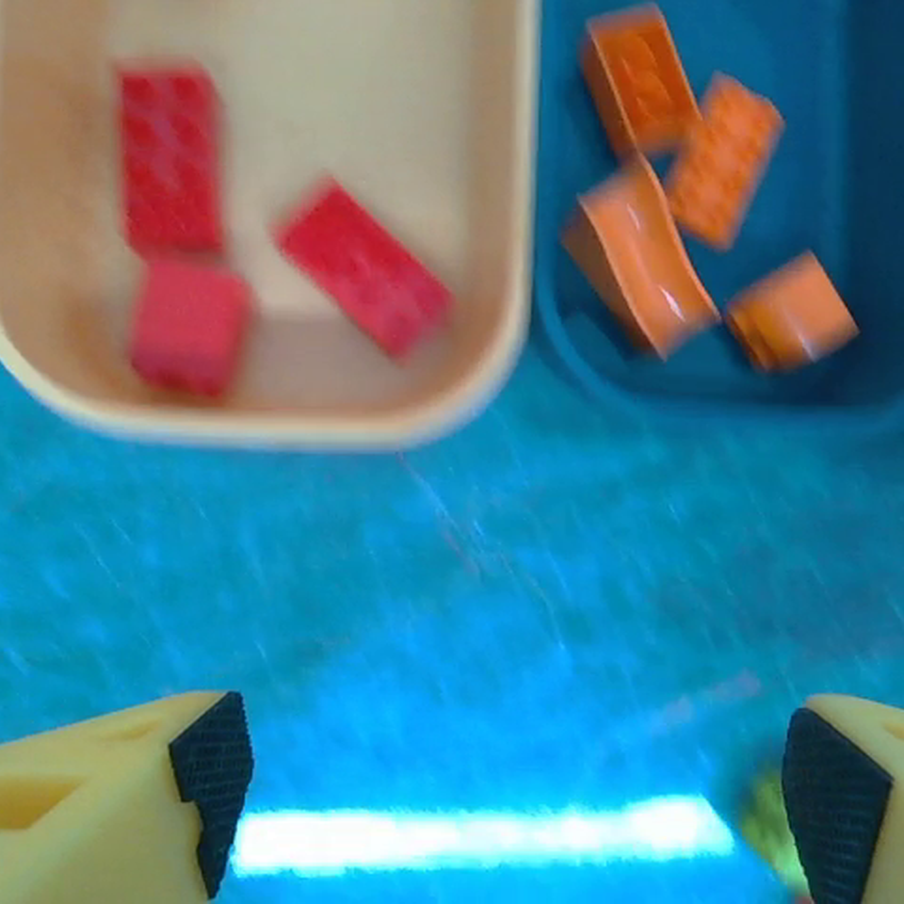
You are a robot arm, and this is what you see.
Q1. If a caption for this image read 'the red lego near x=334, y=240 is on the right, the glossy red brick near x=170, y=117 is on the left', would the caption contain an error?
A1. no

Q2. Which direction, right or left, should a viewer glance to move from the glossy red brick near x=170, y=117 over to the red lego near x=334, y=240 in this picture?
A2. right

